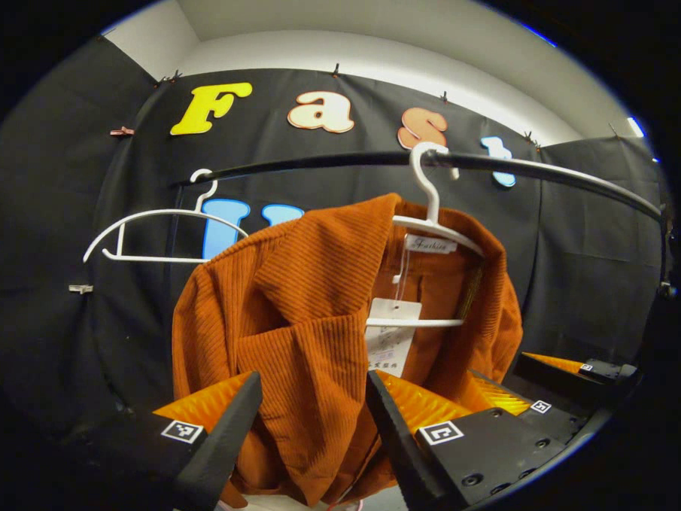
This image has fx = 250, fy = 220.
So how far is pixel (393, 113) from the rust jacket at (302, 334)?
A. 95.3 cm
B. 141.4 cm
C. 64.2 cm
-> A
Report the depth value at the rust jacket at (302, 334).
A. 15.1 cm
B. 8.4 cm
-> A
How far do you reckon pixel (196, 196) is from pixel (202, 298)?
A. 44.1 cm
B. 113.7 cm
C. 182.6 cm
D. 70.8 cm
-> D
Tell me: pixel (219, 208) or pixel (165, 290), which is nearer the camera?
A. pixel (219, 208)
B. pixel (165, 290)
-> B
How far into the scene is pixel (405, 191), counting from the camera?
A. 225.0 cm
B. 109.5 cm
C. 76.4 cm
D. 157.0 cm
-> C
